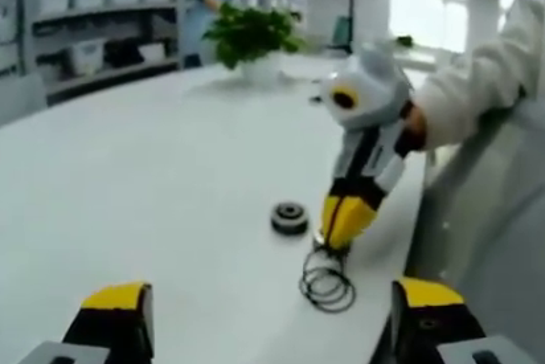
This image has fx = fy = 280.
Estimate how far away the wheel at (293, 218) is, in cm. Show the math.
Real size ~ 4.0 cm
Edges: (270, 218), (307, 218)
Size in the image = 307 - 270 = 37 px
Distance from the camera = focal length * real size / size in the image = 280 * 4.0 / 37 = 30.3 cm
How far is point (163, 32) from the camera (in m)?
2.778
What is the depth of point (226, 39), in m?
0.891
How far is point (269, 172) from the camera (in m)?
0.424
